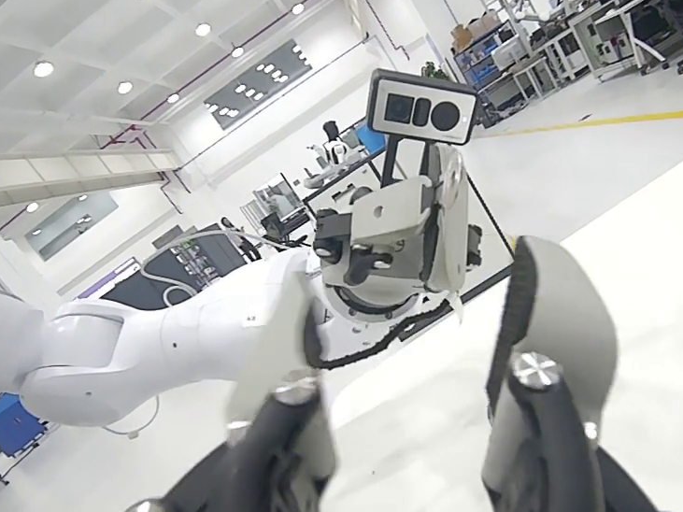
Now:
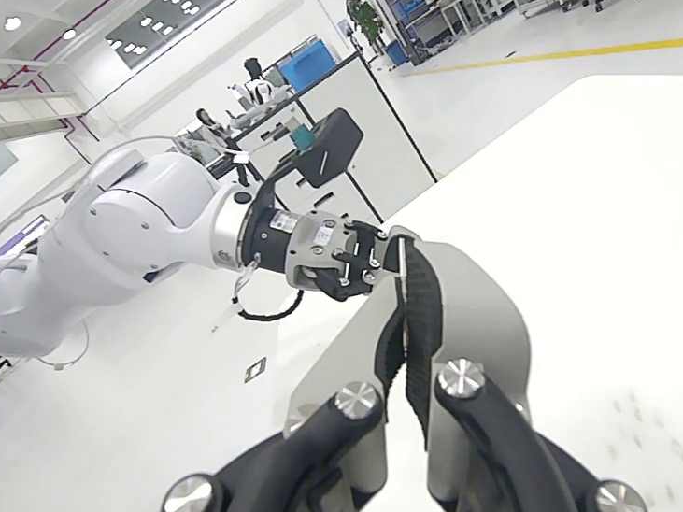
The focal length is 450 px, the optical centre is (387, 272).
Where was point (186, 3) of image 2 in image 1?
[276, 72]
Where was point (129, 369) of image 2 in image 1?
[189, 415]
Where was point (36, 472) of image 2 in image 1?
[91, 511]
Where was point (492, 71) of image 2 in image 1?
[569, 134]
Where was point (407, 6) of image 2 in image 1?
[480, 72]
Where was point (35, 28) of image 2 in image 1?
[144, 92]
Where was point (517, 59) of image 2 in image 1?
[591, 122]
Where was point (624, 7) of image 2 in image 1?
out of view
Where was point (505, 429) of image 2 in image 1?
on the gripper
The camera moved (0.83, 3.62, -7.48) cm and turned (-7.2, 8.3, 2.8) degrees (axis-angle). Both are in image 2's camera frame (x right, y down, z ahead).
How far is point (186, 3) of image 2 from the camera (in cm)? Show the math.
Same point in image 1: (276, 72)
Lens distortion: too large to triangulate
Depth ≈ 536.5 cm
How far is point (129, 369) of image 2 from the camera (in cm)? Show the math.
Same point in image 1: (189, 415)
Lens distortion: too large to triangulate
Depth ≈ 338.8 cm
